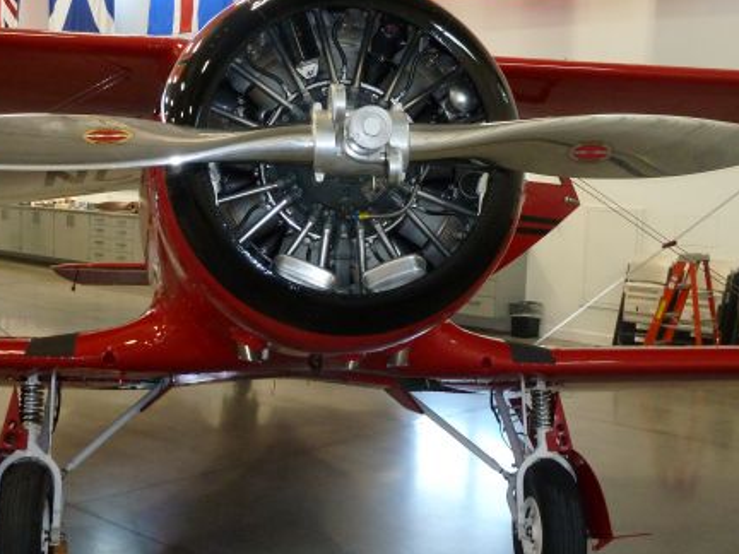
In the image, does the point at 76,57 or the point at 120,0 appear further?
the point at 120,0

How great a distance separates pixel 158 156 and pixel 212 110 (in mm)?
245

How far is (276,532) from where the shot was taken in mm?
3603

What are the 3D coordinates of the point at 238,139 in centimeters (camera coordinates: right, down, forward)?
(-29, -31, 215)

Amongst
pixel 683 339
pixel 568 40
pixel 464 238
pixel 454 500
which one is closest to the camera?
pixel 464 238

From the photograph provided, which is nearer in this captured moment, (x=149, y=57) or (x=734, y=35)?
(x=149, y=57)

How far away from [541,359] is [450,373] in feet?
0.99

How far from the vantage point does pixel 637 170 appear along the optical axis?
244cm

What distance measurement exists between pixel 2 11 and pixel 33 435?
12.1 m

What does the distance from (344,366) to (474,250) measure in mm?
767

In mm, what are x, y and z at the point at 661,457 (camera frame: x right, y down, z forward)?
(1523, 942, 5021)

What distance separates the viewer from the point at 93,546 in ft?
11.1

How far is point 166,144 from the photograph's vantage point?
85.5 inches

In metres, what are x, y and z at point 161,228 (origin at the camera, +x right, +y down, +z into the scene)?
(-0.55, -0.13, 2.51)

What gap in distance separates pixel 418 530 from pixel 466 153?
1937 millimetres

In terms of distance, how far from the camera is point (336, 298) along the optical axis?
2336 mm

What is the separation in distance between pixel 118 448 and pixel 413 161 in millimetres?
3161

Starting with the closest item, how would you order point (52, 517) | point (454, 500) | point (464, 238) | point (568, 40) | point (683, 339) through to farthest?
point (464, 238), point (52, 517), point (454, 500), point (683, 339), point (568, 40)

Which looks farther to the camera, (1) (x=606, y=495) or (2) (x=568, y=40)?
(2) (x=568, y=40)

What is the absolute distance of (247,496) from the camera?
406cm

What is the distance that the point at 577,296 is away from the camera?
30.0 feet

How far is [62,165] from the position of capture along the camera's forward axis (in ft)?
7.11

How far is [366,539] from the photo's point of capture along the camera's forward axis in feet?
11.7
